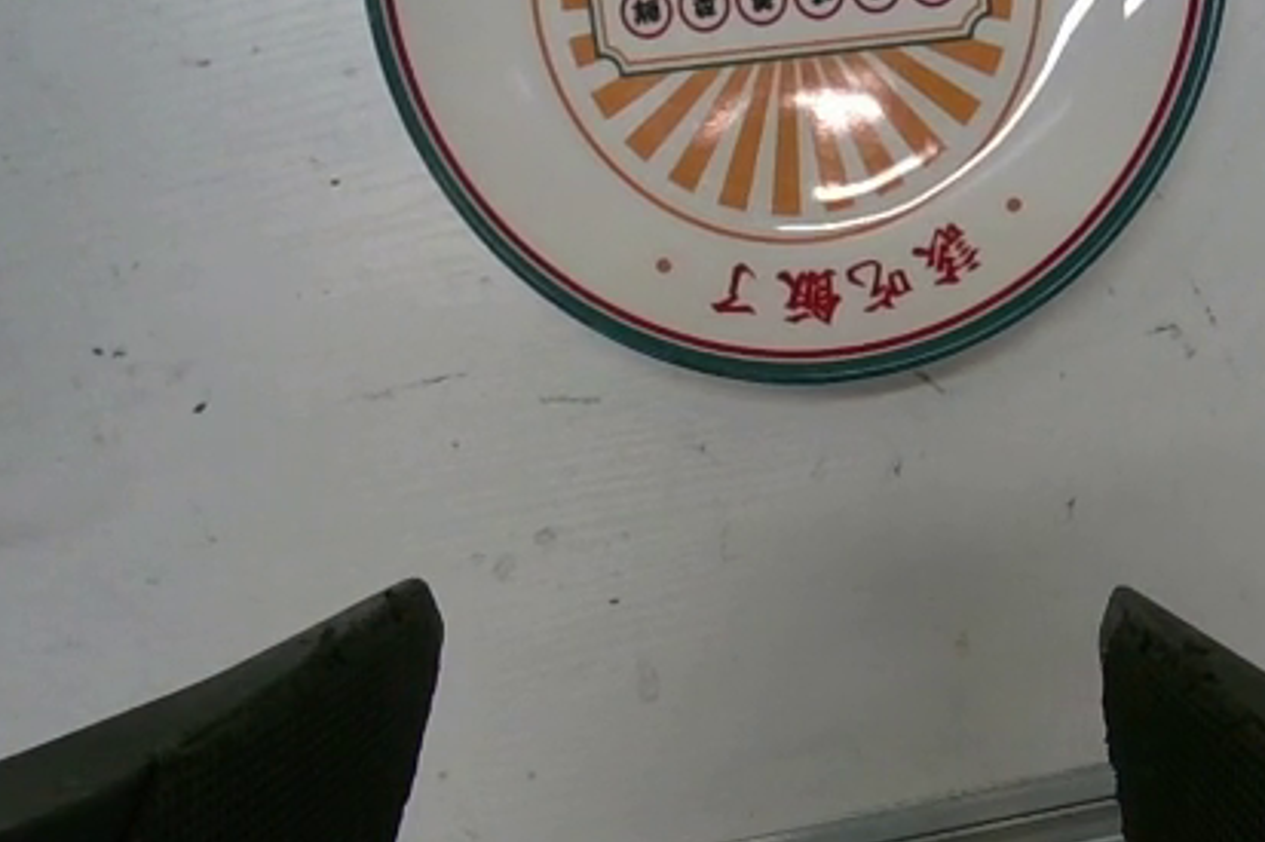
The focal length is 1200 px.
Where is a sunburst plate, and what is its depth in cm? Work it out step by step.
Location: (794, 35)
Edges: (381, 55), (1208, 55)
Apparent size = 1208 − 381 = 827 px
Actual size ≈ 19.5 cm
Depth = focal length × actual size / apparent size = 1200 × 19.5 / 827 = 28.3 cm
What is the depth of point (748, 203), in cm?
30.3
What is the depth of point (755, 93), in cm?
29.7
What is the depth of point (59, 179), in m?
0.306
